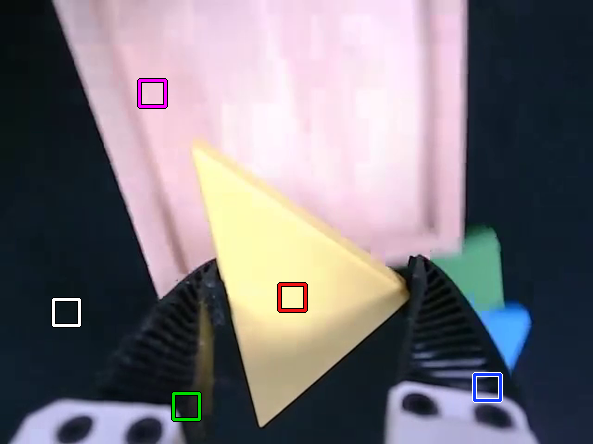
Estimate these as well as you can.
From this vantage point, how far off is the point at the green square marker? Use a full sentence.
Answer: Relative to the camera, the point at the green square marker sits at a depth of 3.1in.
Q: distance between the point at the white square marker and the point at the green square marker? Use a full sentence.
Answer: The distance of the point at the white square marker from the point at the green square marker is about 4.4in.
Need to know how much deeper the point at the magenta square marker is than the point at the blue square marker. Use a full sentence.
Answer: Along the optical axis, the point at the magenta square marker lies beyond the point at the blue square marker by 2.2in.
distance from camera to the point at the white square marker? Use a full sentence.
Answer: The camera is separated from the point at the white square marker by 6.6in.
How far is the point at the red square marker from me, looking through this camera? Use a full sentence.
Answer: In camera coordinates, the point at the red square marker has a depth of 4.7in.
